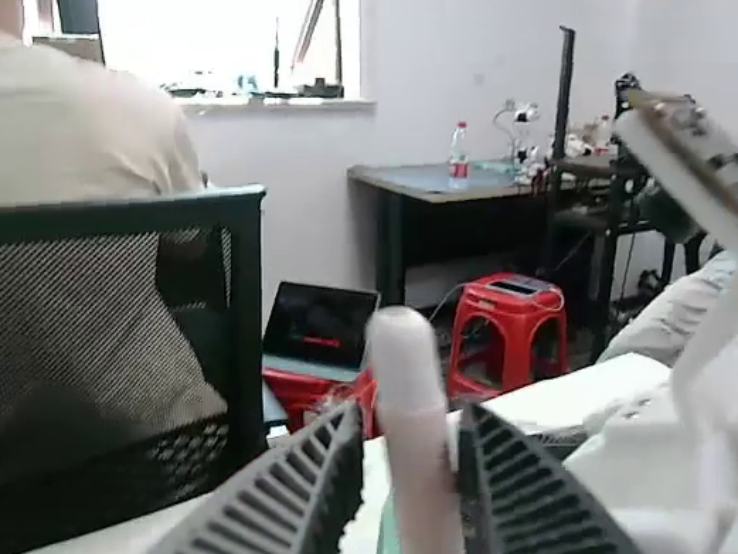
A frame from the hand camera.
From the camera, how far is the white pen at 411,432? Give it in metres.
0.13
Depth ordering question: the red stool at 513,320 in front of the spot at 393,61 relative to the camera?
yes
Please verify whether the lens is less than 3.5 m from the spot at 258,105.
yes
